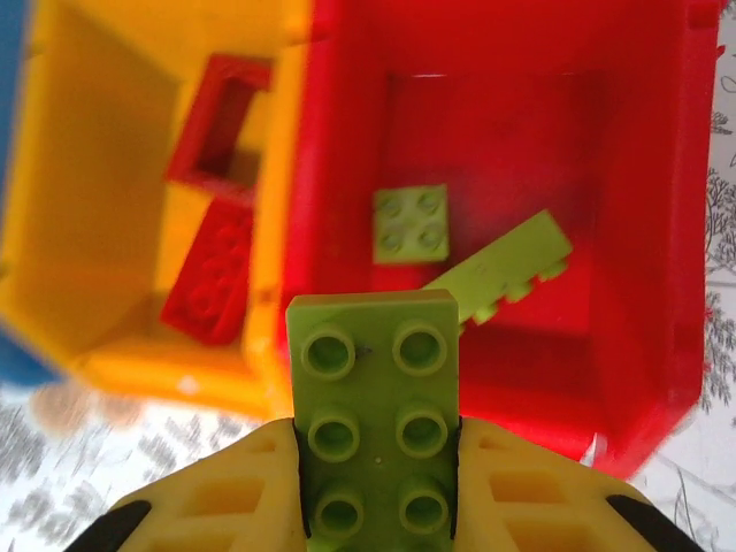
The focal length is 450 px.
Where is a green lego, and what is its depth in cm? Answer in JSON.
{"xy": [374, 345], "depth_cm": 8.0}
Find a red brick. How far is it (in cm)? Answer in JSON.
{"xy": [214, 276], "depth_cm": 21.1}
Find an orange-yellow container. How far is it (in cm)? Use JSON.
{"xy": [85, 230], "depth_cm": 19.9}
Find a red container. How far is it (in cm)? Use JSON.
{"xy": [644, 230], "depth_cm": 14.0}
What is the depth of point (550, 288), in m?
0.197
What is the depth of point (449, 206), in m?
0.209
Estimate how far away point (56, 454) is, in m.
0.254
